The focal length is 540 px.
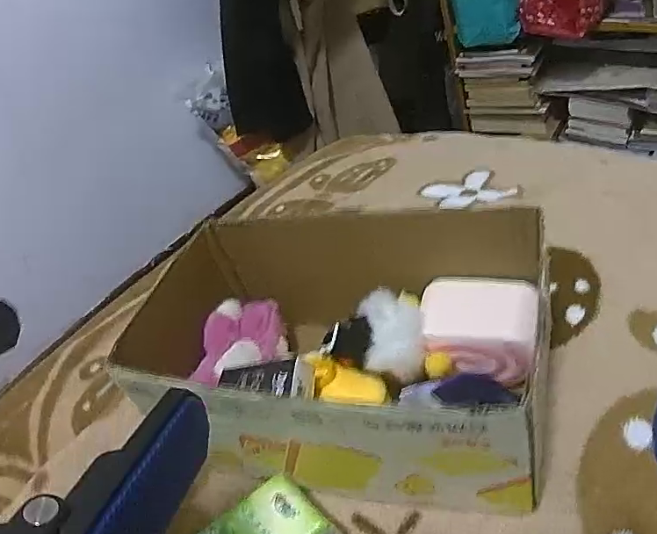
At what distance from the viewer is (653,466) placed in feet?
0.834

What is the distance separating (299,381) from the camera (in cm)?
30.8

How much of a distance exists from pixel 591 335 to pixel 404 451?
0.589ft

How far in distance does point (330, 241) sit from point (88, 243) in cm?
108.8

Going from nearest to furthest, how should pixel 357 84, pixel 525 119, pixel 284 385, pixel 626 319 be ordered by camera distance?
1. pixel 284 385
2. pixel 626 319
3. pixel 525 119
4. pixel 357 84

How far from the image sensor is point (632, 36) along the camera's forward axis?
3.075 ft

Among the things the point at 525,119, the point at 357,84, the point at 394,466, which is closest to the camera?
the point at 394,466

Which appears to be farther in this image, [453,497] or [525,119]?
[525,119]

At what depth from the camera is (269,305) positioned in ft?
1.309

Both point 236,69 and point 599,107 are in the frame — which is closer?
point 599,107

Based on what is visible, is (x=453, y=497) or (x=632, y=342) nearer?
(x=453, y=497)

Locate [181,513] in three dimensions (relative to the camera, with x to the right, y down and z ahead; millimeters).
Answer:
(-106, 167, 336)

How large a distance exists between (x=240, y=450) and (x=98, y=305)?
115.1 cm

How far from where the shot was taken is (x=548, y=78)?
111.3 centimetres

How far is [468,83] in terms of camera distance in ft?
3.891

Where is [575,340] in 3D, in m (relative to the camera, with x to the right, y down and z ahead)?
(0.170, 0.053, 0.347)

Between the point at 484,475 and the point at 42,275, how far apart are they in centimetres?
122.8

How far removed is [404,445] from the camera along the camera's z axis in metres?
0.246

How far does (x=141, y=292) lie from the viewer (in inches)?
23.69

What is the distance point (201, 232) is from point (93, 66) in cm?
101.0

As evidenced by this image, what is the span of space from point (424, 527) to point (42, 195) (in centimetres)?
118.1

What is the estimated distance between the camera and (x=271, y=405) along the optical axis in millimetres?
255

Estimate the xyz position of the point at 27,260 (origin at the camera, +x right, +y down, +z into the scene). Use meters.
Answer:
(-0.728, -0.006, 1.159)
